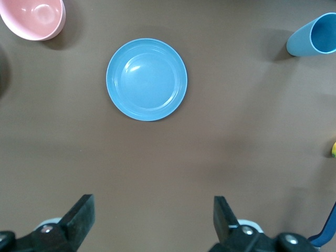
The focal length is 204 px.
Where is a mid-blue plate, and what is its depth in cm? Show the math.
Location: (146, 78)
Endpoints: (105, 80), (187, 80)
Size in pixels = 187 − 105 = 82 px
True size ≈ 20.3 cm
Distance from the camera = focal length × true size ÷ size in pixels = 204 × 20.3 ÷ 82 = 50.5 cm
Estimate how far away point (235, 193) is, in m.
0.579
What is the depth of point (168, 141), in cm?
54.8
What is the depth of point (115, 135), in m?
0.543
